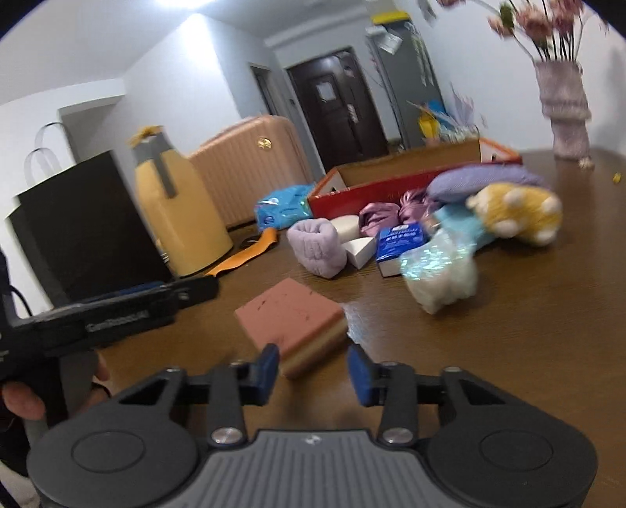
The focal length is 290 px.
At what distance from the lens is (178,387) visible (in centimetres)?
7.6

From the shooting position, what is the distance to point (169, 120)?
257.8cm

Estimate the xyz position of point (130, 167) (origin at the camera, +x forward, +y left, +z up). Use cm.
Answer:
(298.1, 236.4, 147.6)

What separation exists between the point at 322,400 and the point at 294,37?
5.045 metres

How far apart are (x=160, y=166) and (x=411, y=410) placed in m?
0.513

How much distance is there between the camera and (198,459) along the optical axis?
0.047 meters

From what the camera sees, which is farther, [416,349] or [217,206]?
[217,206]

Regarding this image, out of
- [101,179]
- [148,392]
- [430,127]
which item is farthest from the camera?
[430,127]

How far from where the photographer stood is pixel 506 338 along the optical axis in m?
0.179

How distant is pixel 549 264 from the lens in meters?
0.216

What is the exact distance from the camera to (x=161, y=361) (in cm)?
31.6

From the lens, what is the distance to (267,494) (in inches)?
1.56

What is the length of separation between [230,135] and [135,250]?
335mm

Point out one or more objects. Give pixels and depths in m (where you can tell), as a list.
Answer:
- lilac fuzzy band (317, 246)
- purple cushion (481, 179): 0.263 m
- blue tissue pack (399, 242): 0.302 m
- table (528, 332): 0.172 m
- red box (395, 187): 0.376 m
- yellow plush toy (516, 215): 0.224 m

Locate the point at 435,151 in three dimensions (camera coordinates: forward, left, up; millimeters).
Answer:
(516, -248, 270)

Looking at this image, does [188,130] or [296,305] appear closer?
[296,305]

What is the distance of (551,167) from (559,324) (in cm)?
47.4

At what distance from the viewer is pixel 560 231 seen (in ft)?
0.813
